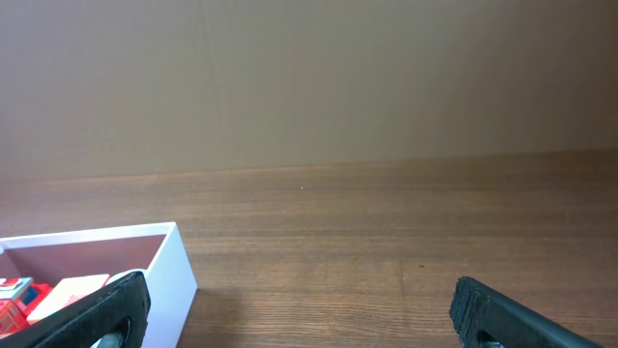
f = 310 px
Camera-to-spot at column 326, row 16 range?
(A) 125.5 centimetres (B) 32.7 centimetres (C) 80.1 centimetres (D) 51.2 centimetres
D

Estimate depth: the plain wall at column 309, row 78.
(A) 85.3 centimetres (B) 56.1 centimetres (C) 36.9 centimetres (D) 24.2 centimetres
B

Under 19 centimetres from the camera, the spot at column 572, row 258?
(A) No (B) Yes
A

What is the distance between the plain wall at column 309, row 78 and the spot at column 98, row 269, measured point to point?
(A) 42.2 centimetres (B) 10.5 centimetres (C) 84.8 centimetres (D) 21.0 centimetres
A

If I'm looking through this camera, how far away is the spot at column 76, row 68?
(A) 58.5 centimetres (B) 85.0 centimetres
A

